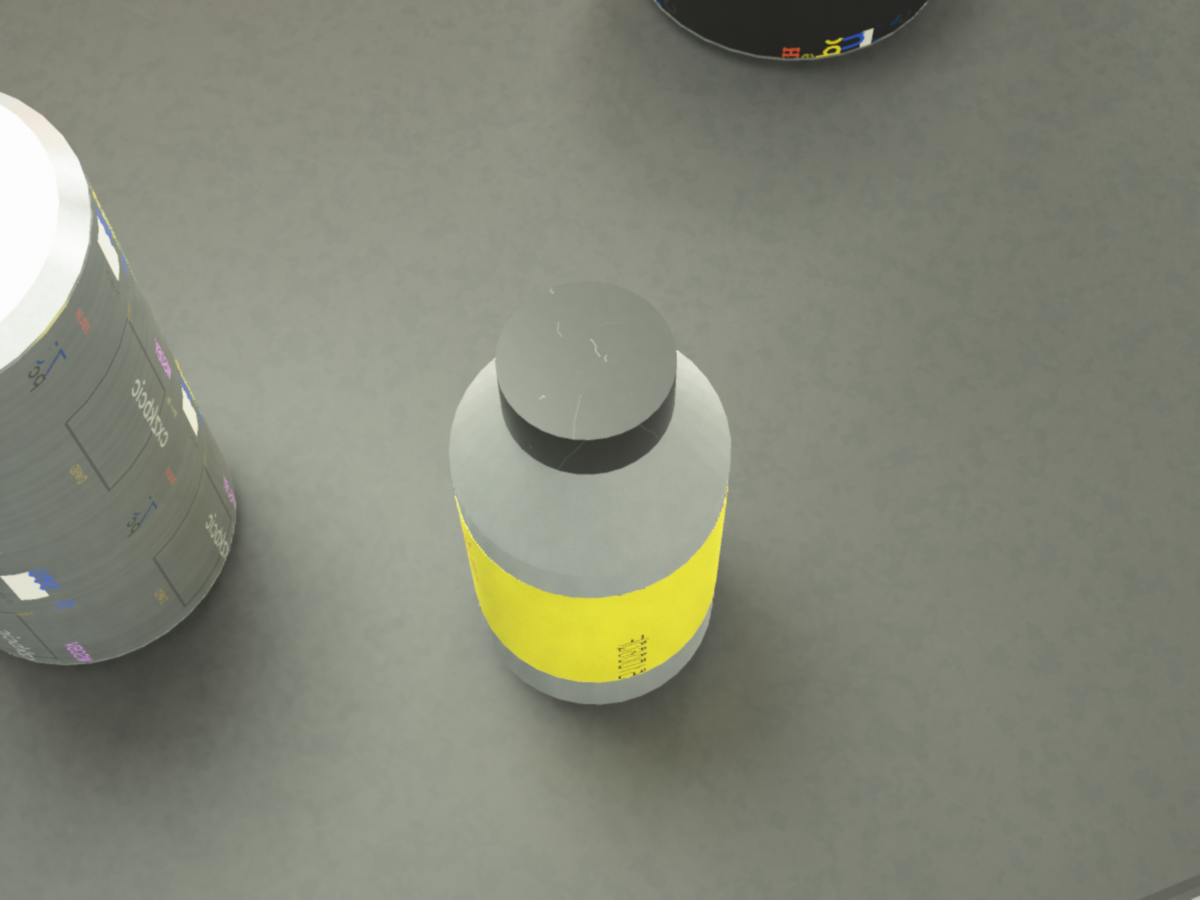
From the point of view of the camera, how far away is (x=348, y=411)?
39.1 centimetres

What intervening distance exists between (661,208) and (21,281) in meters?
0.187

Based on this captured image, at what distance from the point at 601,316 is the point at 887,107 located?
0.177 m

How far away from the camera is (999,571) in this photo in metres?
0.371

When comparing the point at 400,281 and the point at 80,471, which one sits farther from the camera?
the point at 400,281

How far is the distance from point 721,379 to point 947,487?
5.8 cm

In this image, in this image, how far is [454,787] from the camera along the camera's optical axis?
351 mm

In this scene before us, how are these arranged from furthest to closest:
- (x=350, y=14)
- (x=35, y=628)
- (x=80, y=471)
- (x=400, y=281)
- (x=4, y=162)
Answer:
(x=350, y=14), (x=400, y=281), (x=35, y=628), (x=80, y=471), (x=4, y=162)

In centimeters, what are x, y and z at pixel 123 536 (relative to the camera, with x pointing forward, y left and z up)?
(32.2, 9.1, -1.7)

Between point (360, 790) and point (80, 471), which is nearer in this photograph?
point (80, 471)

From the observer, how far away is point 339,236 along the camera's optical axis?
1.354 feet

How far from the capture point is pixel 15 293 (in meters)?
0.263

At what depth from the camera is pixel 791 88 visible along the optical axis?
43.1cm

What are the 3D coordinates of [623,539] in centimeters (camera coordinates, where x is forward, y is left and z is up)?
(29.0, -0.4, -1.5)

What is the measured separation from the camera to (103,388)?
289mm

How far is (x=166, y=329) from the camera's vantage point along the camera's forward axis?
1.317ft

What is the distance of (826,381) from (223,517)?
14.1 centimetres
